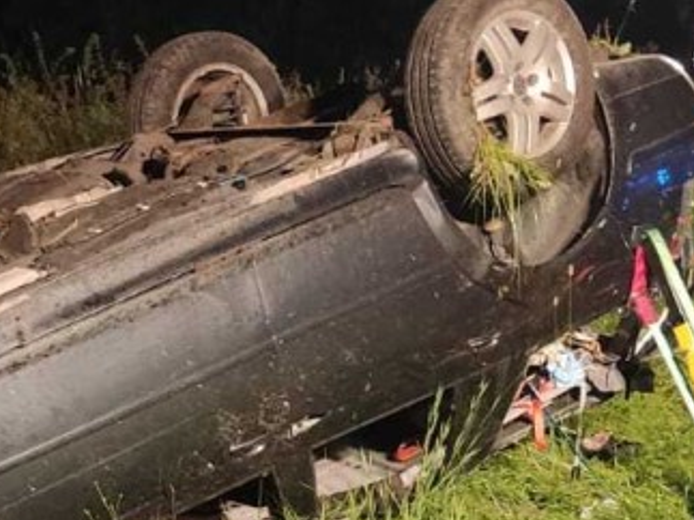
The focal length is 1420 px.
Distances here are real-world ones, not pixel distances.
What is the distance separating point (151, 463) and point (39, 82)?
20.0 feet

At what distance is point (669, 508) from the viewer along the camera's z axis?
466 cm

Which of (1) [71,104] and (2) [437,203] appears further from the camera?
(1) [71,104]

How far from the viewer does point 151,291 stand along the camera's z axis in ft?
12.1

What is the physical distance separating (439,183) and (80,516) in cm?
148

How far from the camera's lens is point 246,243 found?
3857 millimetres

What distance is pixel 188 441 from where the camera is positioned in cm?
369

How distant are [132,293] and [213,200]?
0.47m

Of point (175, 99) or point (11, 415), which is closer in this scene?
point (11, 415)

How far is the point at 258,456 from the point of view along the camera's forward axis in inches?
151

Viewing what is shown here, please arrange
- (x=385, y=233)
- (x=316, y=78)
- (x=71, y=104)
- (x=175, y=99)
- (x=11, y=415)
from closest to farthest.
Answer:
(x=11, y=415) < (x=385, y=233) < (x=175, y=99) < (x=71, y=104) < (x=316, y=78)

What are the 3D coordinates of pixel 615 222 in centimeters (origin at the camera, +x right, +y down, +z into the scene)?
(84, -12, 465)

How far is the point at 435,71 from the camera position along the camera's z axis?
4.20 metres

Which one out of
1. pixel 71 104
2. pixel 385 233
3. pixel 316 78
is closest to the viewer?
pixel 385 233

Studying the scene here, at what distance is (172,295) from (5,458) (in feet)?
2.03

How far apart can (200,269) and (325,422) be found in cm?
57

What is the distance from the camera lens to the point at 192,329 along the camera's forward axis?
12.2 ft

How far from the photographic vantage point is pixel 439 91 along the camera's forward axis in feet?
13.8

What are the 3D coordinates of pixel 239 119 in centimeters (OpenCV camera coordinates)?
(-40, -52, 532)

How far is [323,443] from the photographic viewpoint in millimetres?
3962

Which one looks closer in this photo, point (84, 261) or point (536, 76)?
point (84, 261)

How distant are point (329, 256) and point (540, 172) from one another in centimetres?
80

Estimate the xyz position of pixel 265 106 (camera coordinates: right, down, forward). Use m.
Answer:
(-0.31, -0.58, 5.43)
